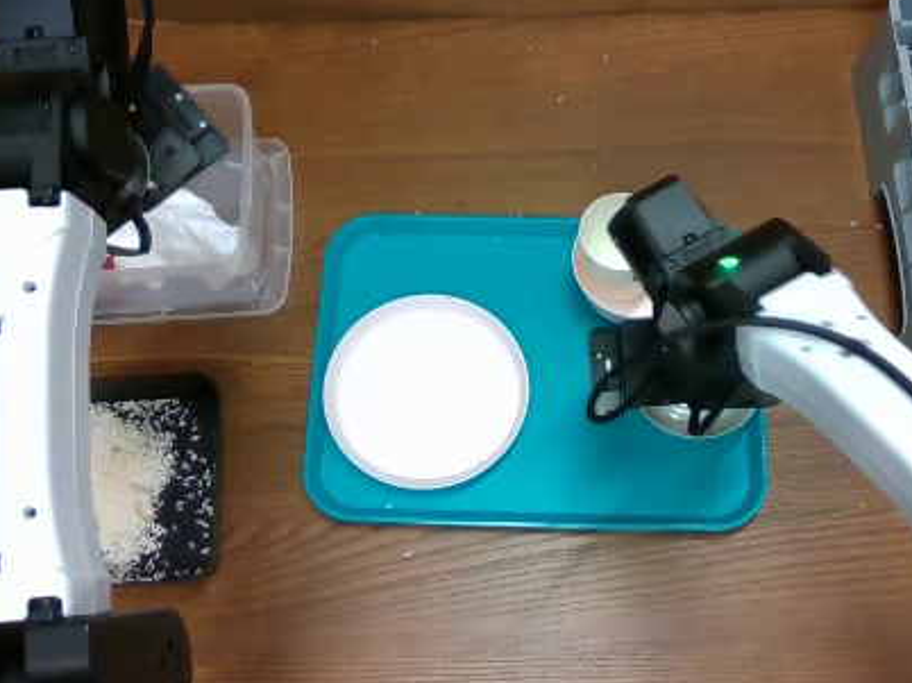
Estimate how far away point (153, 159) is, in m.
0.63
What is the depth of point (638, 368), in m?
0.75
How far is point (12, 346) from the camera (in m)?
0.42
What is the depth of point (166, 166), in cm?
62.8
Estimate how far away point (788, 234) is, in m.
0.58
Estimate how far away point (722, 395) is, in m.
0.75
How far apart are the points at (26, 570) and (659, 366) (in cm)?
45.1
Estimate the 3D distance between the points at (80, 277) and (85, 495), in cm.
9.5
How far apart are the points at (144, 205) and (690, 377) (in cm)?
36.6
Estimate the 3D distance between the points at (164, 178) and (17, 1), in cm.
15.1
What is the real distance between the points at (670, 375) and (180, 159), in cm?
35.1
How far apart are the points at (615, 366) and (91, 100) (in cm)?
42.1
